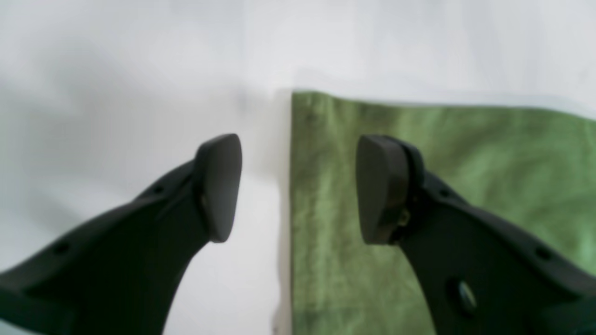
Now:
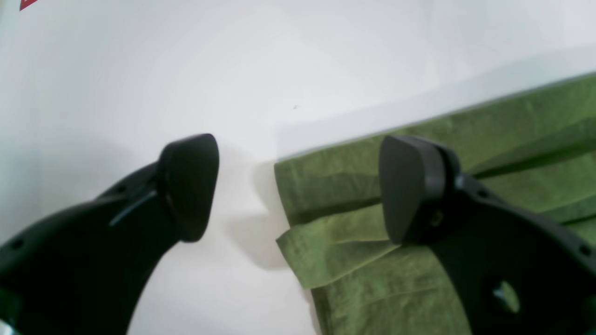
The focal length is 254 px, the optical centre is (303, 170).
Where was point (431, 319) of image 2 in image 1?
out of view
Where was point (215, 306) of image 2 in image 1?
out of view
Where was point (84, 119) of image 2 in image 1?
out of view
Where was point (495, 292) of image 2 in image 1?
on the gripper
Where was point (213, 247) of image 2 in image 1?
out of view
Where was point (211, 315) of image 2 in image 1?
out of view
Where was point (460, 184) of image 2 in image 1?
on the gripper
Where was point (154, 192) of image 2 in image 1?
on the gripper
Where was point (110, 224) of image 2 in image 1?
on the gripper
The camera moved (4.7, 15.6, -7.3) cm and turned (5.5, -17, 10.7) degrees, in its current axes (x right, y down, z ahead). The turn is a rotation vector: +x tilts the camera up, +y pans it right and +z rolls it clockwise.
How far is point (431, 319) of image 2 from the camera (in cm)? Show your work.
Match in image 1: out of view, so can't triangulate
Depth by eye: about 17.5 cm
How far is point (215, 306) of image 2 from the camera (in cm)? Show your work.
Match in image 1: out of view, so can't triangulate
Depth by eye: about 23.7 cm
